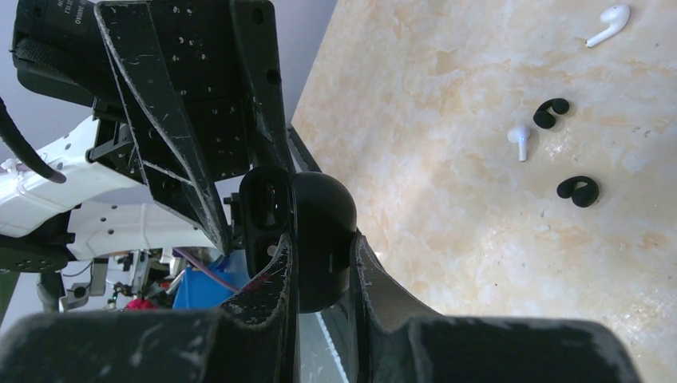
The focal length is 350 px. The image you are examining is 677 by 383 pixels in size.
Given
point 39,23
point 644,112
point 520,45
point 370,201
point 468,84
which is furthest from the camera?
point 370,201

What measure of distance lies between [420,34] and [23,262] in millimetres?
547

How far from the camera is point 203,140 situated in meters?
0.200

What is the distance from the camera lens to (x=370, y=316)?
6.7 cm

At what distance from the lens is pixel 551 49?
0.295 meters

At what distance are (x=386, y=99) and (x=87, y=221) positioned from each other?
41.8 centimetres

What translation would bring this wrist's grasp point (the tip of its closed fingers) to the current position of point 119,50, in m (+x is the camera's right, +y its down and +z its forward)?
(-0.093, -0.084, 0.001)

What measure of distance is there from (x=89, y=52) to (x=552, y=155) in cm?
34.8

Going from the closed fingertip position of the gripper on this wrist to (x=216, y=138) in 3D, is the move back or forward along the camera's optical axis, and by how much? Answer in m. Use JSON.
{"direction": "forward", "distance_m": 0.053}

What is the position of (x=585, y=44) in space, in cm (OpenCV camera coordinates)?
(19.5, -11.8, 27.0)

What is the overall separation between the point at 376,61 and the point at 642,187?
364 millimetres

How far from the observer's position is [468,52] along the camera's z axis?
36.8 cm

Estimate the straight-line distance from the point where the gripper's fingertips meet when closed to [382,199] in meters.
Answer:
0.318

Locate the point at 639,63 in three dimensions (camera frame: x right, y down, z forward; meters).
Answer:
(0.214, -0.093, 0.243)

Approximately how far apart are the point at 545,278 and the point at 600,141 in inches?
4.50

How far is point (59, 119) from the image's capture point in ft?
2.012

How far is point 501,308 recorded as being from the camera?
307 mm

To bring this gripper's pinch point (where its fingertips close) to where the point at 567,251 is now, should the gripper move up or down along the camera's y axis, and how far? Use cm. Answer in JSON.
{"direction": "down", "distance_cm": 2.5}

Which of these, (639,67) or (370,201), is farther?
(370,201)

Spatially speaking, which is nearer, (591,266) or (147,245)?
(591,266)

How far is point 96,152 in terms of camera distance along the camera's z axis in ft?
0.958

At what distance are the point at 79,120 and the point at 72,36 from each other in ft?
1.710

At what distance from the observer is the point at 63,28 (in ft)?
0.678

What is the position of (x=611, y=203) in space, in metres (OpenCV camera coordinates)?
(0.198, 0.007, 0.248)

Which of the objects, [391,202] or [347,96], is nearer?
[391,202]

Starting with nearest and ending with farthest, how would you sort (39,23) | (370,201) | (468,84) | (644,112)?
(39,23), (644,112), (468,84), (370,201)

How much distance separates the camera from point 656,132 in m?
0.231
